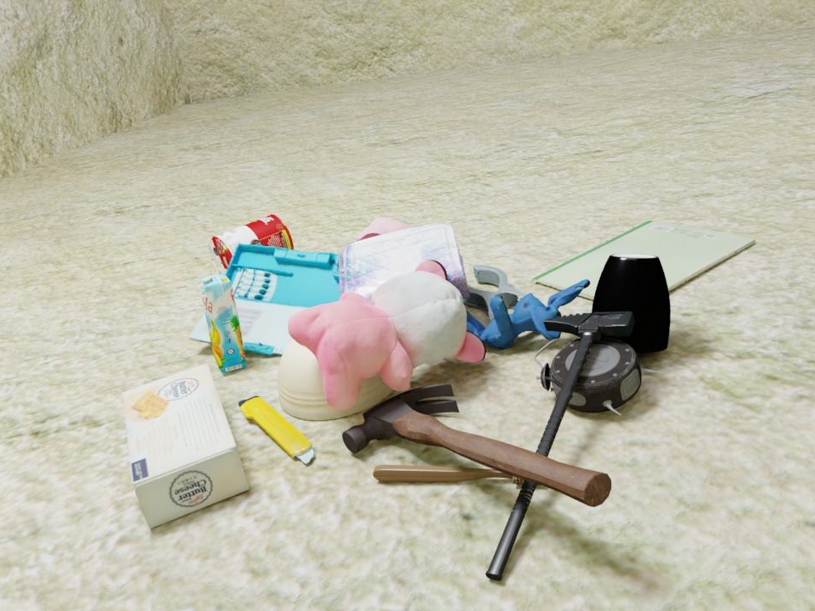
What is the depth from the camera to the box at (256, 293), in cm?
110.5
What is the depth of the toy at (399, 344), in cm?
85.7
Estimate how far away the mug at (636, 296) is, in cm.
87.1
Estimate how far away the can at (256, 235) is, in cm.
132.5
